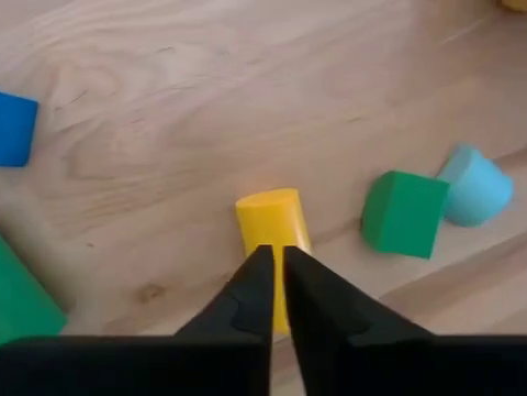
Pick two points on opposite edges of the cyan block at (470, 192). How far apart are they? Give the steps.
Physical size ≈ 3.4 cm
Endpoints: (441, 167), (496, 215)
Size in the image = √((496 − 441)² + (215 − 167)²) = 73 px
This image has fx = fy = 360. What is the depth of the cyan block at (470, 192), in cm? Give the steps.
Depth = focal length × physical size ÷ size in the image = 360 × 3.4 ÷ 73 = 16.8 cm
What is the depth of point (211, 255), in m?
0.179
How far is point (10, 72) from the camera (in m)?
0.151
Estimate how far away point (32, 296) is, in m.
0.151
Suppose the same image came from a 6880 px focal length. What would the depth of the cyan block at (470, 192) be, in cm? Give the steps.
Depth = focal length × physical size ÷ size in the image = 6880 × 3.4 ÷ 73 = 320.4 cm
